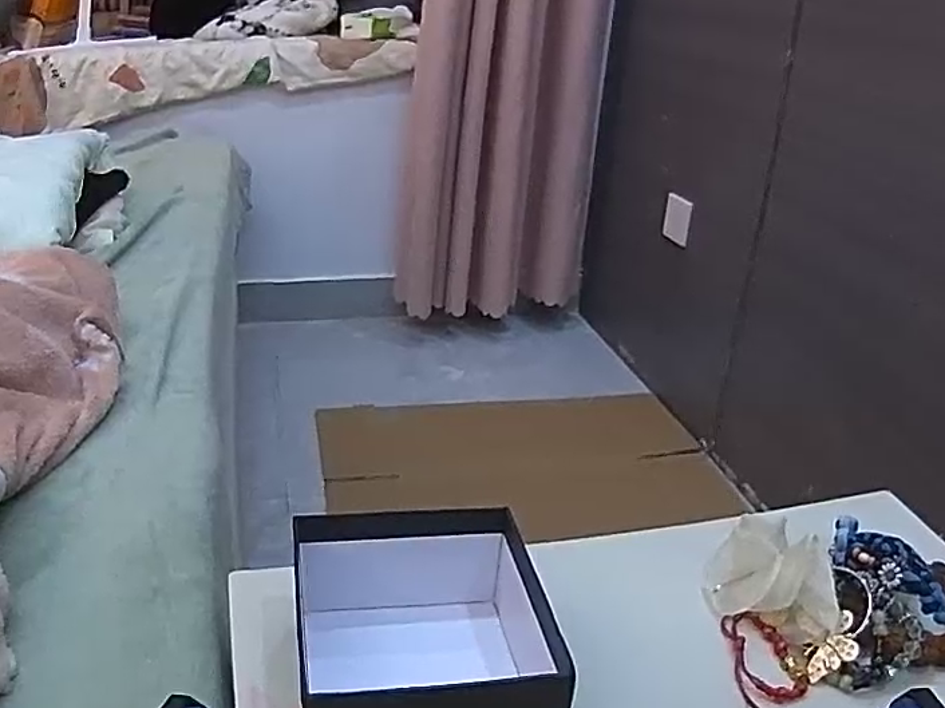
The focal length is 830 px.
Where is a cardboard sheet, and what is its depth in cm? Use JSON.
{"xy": [580, 466], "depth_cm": 146.3}
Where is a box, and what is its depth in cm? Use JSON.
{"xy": [453, 696], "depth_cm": 30.3}
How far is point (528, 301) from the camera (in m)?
2.08
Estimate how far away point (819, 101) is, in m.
1.12
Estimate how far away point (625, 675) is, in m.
0.40
